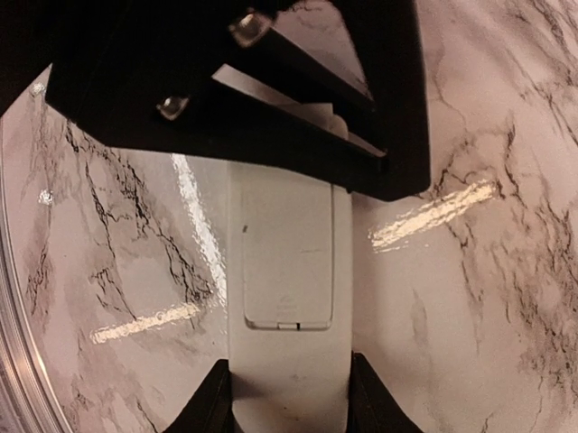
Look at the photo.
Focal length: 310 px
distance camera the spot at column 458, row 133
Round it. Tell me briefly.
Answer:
Looks like 10 cm.
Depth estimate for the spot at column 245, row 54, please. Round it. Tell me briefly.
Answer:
Estimated at 8 cm.
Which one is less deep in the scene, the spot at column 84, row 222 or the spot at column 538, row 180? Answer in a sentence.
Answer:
That would be the spot at column 538, row 180.
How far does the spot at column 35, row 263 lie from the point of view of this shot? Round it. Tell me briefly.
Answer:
About 13 cm from the camera.
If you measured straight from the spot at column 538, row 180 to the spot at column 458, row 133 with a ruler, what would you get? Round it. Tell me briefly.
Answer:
About 4 cm.
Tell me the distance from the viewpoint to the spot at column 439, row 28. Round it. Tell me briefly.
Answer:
Estimated at 10 cm.
